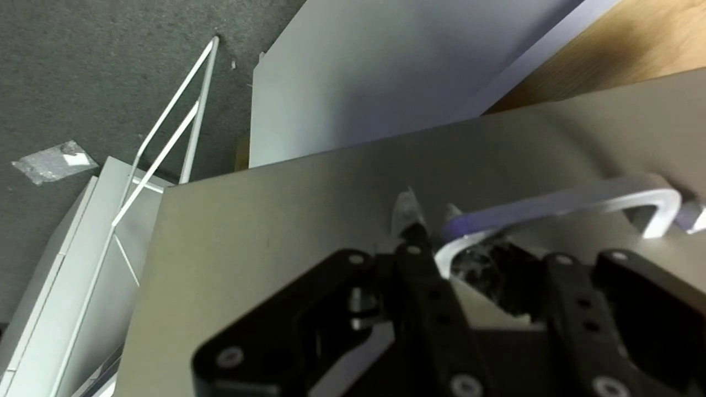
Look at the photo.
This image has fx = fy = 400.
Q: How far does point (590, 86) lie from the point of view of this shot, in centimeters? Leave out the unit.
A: 37
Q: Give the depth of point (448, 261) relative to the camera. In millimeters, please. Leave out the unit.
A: 154
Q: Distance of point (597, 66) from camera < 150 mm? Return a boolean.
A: false
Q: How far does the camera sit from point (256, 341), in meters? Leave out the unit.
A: 0.09
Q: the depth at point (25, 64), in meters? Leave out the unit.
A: 1.12
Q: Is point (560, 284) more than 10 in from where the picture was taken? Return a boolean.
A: false
